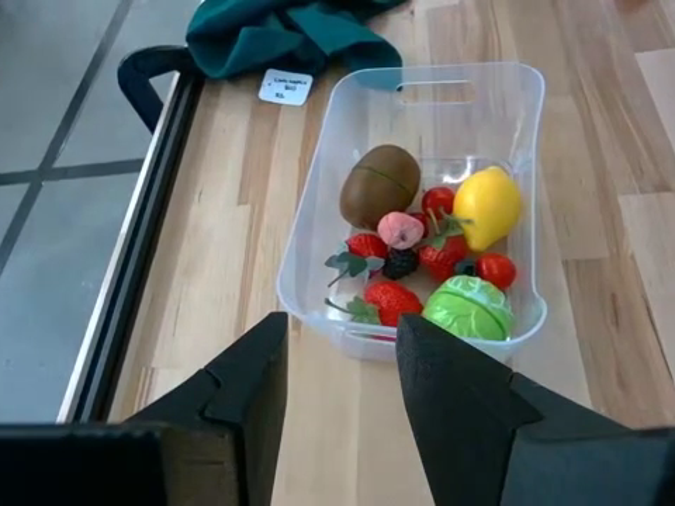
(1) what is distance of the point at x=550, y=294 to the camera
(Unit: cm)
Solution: 30.2 cm.
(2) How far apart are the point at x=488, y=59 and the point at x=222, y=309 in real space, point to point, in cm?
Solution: 32.7 cm.
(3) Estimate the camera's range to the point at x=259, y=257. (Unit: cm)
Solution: 36.3 cm.
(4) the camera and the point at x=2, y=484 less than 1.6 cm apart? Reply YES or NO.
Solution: NO.
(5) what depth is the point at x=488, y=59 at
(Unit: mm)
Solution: 426 mm.
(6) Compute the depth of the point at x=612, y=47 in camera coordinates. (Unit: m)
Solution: 0.401 m.
